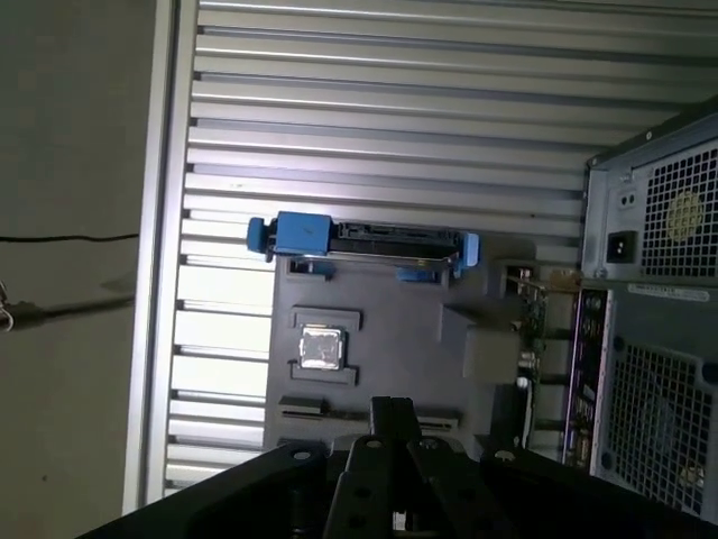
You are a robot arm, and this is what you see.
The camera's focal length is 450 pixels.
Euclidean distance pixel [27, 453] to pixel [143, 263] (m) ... 1.225
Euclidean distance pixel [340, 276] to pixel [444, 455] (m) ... 0.267
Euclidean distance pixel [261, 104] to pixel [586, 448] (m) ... 0.378
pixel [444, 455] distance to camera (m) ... 0.109
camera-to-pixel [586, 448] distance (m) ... 0.330
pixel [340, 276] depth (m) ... 0.370
